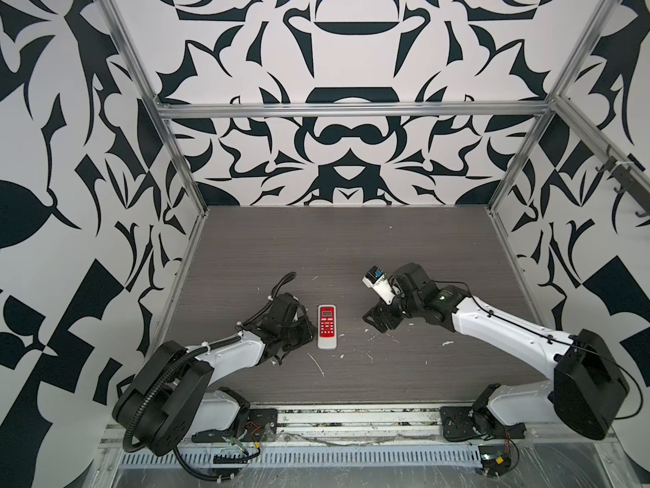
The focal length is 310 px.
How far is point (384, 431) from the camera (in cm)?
75.0
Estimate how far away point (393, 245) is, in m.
1.13
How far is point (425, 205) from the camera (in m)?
1.25
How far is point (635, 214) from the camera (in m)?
0.63
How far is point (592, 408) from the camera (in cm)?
41.5
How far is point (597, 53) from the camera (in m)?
0.80
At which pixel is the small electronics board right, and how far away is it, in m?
(495, 460), 0.715 m
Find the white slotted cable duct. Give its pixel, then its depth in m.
(290, 455), 0.716 m
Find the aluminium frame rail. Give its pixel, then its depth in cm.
(336, 110), 96.8 cm
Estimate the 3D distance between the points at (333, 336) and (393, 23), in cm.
85.0
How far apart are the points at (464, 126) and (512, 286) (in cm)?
55.2
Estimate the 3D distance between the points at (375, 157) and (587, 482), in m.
1.02
